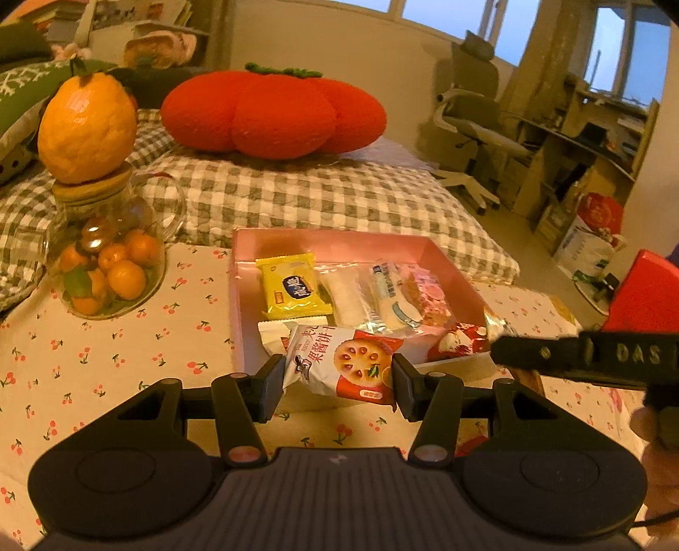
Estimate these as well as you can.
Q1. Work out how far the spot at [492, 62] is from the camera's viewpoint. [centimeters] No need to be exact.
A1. The camera is 164 cm from the spot at [492, 62].

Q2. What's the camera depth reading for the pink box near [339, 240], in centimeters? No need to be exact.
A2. The pink box near [339, 240] sits about 37 cm away.

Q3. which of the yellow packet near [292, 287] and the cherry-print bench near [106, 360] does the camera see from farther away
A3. The yellow packet.

